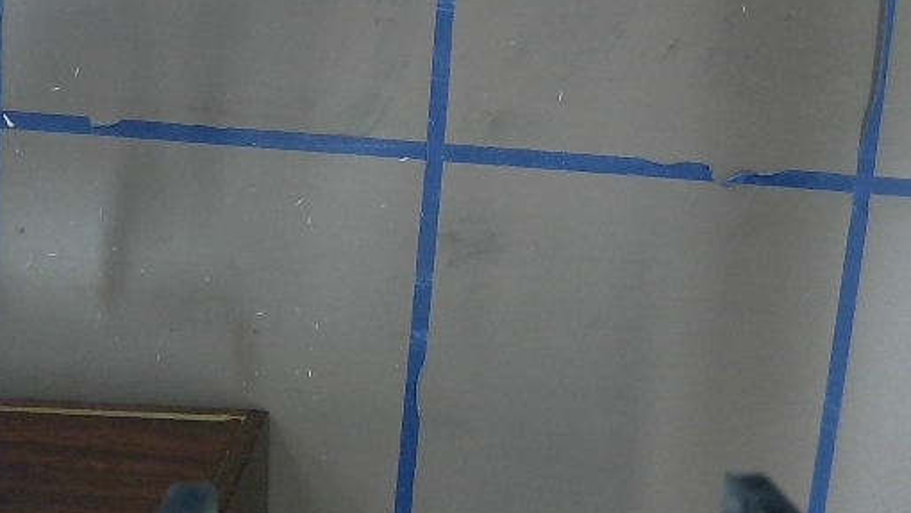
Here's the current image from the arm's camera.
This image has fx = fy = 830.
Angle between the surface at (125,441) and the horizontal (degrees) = 87
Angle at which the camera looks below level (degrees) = 79
